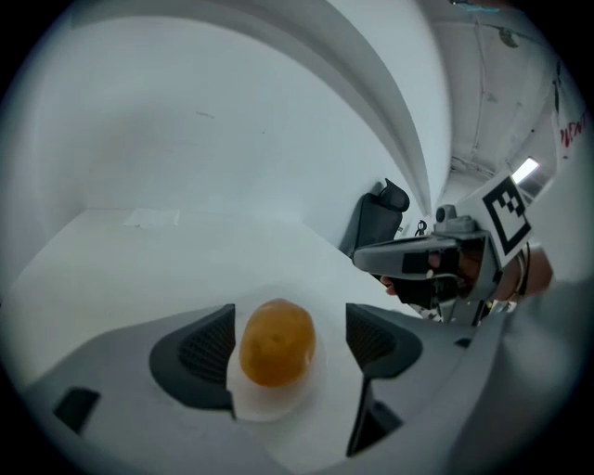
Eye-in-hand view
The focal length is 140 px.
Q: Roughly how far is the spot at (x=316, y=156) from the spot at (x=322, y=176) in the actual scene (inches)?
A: It's about 3.8 inches.
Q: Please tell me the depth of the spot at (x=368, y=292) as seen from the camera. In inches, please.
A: It's 12.4 inches away.
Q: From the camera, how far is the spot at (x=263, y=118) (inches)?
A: The depth is 13.3 inches.
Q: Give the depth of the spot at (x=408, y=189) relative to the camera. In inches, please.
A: About 49.4 inches.
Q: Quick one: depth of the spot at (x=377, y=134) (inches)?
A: Around 24.0 inches.
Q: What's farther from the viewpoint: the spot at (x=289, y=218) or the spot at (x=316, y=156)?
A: The spot at (x=289, y=218) is the farther one.
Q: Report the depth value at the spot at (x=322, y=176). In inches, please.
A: The depth is 22.6 inches.
